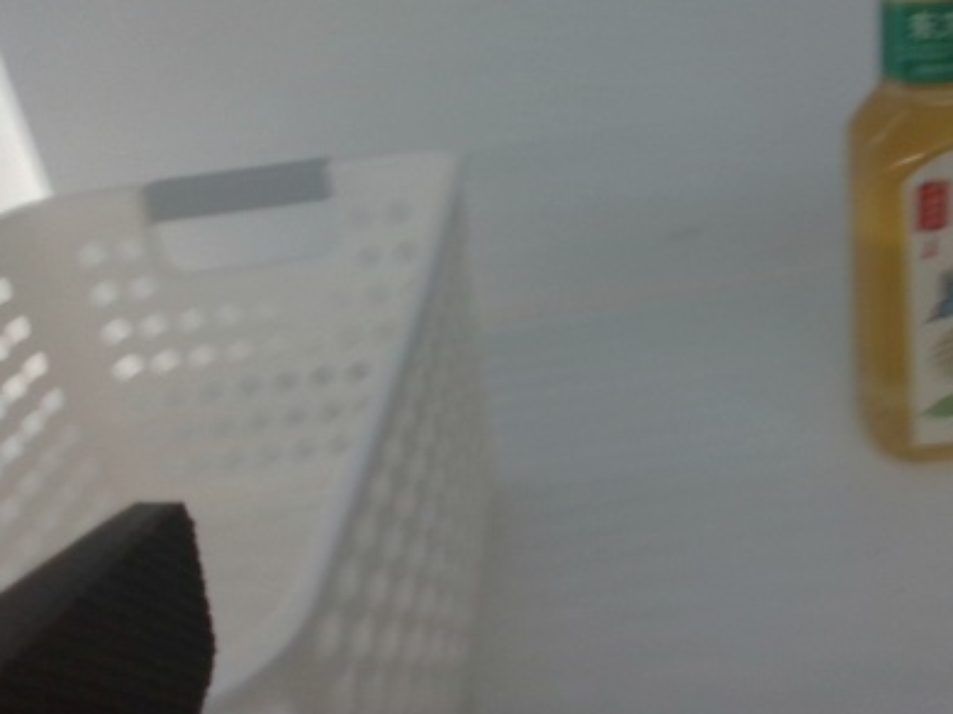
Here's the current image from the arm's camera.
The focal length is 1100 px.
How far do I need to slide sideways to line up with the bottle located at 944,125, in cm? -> right: 11 cm
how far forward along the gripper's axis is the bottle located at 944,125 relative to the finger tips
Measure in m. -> 0.26 m
